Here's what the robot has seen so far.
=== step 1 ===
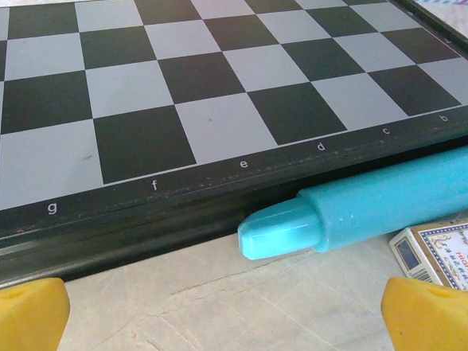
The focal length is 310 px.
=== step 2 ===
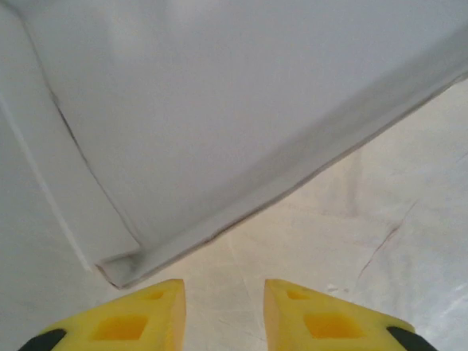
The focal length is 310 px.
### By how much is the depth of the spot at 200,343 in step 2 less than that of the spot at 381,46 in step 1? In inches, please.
3.6 inches

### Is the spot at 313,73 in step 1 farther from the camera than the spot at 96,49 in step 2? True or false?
true

